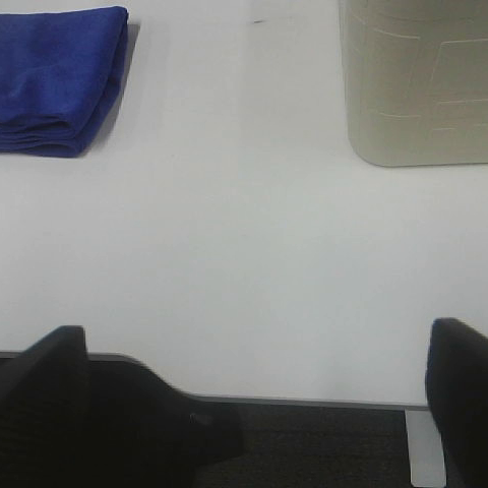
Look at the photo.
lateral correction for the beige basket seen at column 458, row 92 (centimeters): right 12.4
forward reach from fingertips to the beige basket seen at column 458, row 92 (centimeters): 20.6
